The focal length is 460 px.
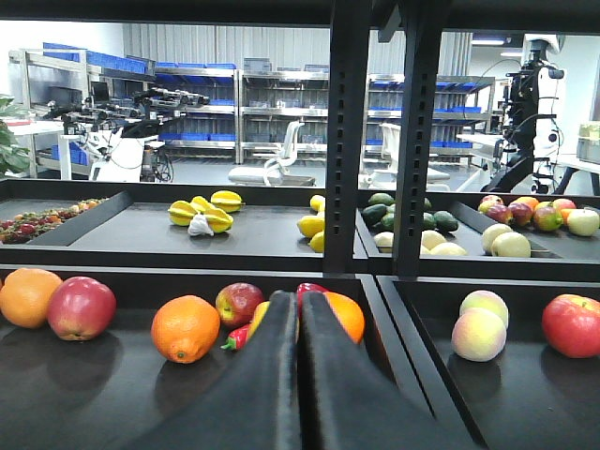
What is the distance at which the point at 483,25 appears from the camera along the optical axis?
41.42 inches

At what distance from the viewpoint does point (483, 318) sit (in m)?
0.669

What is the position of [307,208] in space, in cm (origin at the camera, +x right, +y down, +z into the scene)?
(3.5, -0.9, 157.3)

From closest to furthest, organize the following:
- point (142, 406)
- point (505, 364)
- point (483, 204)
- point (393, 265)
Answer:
point (142, 406) < point (505, 364) < point (393, 265) < point (483, 204)

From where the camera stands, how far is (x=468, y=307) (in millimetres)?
750

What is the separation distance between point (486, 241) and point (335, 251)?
0.489 m

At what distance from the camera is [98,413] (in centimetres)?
55.3

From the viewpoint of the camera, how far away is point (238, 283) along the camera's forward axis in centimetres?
76.3

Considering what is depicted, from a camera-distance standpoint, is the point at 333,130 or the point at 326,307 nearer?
the point at 326,307

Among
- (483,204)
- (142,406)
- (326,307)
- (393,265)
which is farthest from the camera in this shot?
(483,204)

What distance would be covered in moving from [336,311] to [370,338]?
0.068 m

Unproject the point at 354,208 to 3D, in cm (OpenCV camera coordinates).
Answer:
(10.3, -0.5, 83.6)

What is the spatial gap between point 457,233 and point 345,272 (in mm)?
611

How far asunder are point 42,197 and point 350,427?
5.742 ft

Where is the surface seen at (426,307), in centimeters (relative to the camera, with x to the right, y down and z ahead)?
(22.4, 16.7, 81.1)

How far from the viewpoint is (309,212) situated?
59.74 inches

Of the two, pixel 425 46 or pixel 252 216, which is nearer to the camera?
pixel 425 46

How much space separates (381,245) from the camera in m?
1.025

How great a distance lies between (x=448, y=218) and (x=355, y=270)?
52.3 centimetres

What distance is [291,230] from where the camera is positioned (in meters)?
1.324

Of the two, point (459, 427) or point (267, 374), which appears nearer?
point (267, 374)

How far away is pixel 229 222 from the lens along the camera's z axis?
1.248 metres

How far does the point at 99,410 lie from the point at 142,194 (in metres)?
1.102
